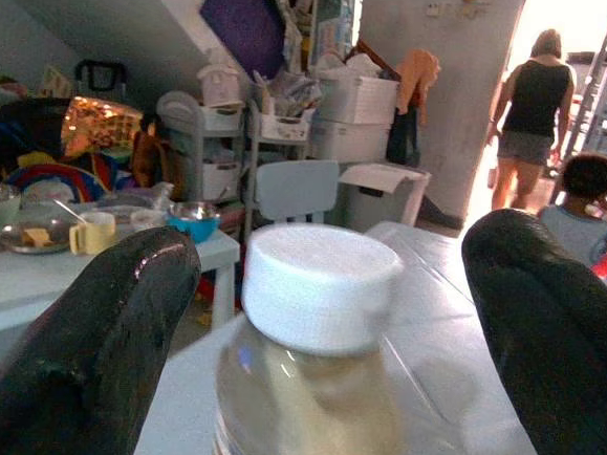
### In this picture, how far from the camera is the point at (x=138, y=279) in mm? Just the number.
71

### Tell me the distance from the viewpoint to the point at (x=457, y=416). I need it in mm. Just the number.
257

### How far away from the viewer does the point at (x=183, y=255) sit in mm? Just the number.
91

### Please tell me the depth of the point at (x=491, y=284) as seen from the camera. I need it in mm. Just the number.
86

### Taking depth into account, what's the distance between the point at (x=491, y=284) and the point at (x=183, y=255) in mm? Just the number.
64

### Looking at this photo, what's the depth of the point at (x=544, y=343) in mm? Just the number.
70

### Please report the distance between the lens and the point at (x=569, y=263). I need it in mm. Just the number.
72

